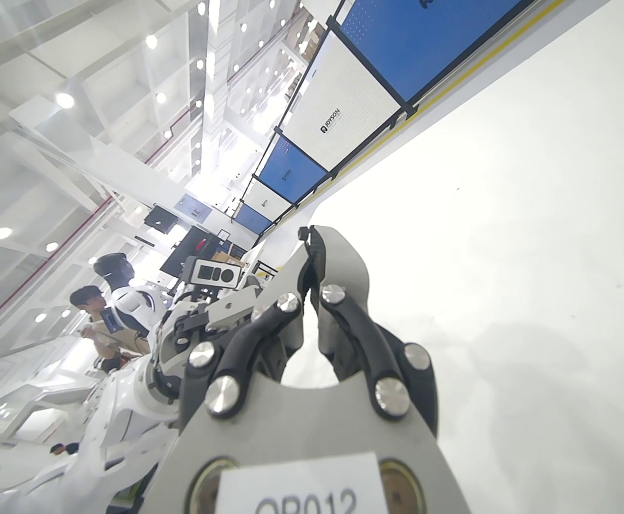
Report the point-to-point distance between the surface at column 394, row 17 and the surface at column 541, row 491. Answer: roughly 2556 millimetres
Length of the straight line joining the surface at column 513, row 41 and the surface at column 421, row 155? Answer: roughly 1876 millimetres
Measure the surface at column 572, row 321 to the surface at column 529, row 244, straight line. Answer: roughly 72 millimetres
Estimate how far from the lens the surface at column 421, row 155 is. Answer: roughly 417 millimetres
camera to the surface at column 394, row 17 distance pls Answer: roughly 1729 millimetres
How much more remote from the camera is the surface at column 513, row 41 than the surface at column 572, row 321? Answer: roughly 1283 millimetres
